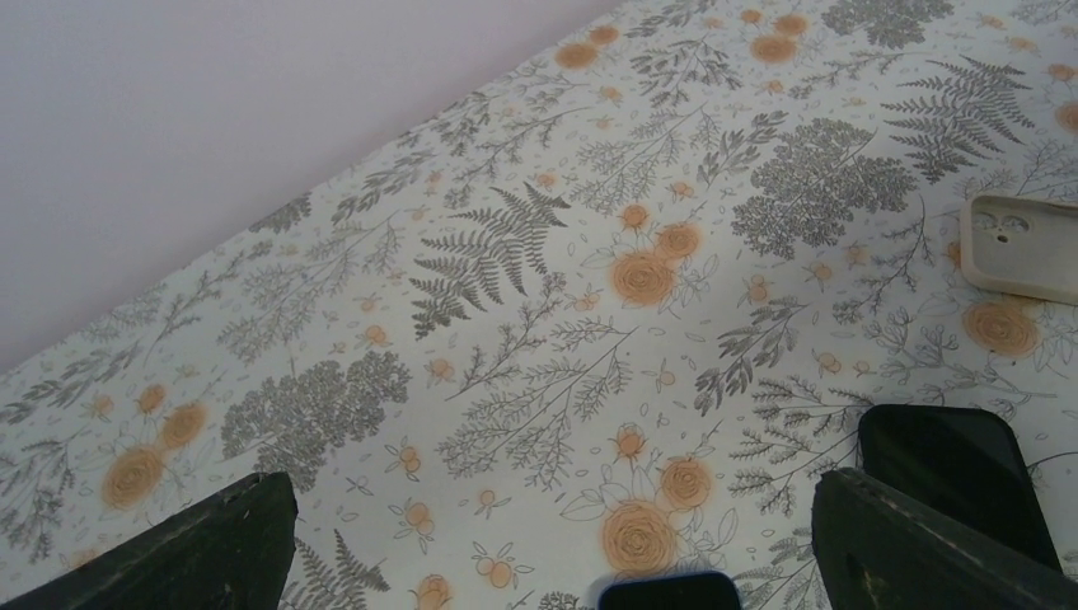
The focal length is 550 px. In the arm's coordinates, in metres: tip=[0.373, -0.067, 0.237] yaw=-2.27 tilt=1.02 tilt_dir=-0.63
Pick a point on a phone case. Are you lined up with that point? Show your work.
Phone case: pixel (1020, 231)
Spot straight below the gripper: (605, 608)
Gap right in the picture ≈ 0.293 m
Gap up in the picture ≈ 0.220 m
Picture right, in the arm's axes = (cos(yaw), sin(yaw)) = (cos(-2.27), sin(-2.27)) = (-0.644, -0.765)
Picture up, in the arm's axes = (-sin(yaw), cos(yaw)) = (0.765, -0.644)
Move = gap right * picture right + gap up * picture up = 0.293 * (-0.644, -0.765) + 0.220 * (0.765, -0.644) = (-0.020, -0.366) m
Target = tip + move = (0.373, -0.067) + (-0.020, -0.366) = (0.353, -0.433) m
Length of the move = sqrt((-0.020)^2 + (-0.366)^2) = 0.367 m
Lined up (within 0.02 m)? 0.367 >= 0.02, so no
